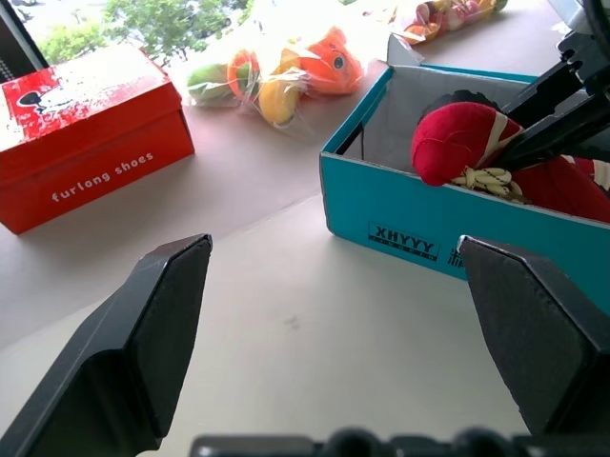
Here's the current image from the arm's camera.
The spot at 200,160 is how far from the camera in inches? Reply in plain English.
16.5in, roughly.

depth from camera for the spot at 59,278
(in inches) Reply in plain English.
I'd say 13.2in.

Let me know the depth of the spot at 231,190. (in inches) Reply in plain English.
I'd say 15.1in.

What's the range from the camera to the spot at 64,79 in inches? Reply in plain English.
Depth: 15.8in.

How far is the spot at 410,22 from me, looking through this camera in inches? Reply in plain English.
Estimated at 19.7in.

